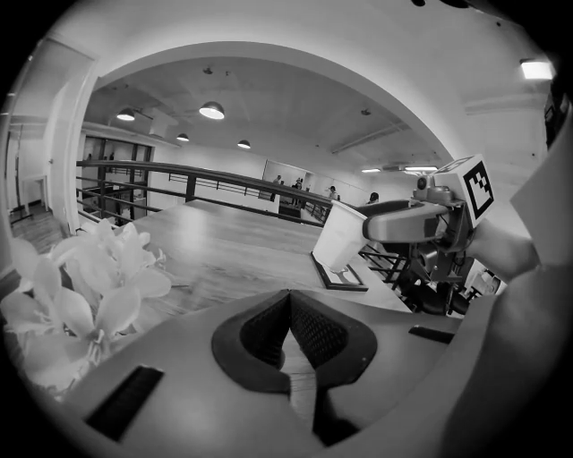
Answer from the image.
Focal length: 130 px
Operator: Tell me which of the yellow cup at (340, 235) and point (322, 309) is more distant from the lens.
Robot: the yellow cup at (340, 235)
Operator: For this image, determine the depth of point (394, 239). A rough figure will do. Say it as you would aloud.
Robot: eleven centimetres
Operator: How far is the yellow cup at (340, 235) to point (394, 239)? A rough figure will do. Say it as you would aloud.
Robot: six centimetres
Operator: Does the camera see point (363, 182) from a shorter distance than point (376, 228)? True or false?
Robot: false
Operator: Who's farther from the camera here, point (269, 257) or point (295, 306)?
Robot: point (269, 257)
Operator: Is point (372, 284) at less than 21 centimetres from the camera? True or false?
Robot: false
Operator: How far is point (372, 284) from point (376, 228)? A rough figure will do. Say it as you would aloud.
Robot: forty-four centimetres
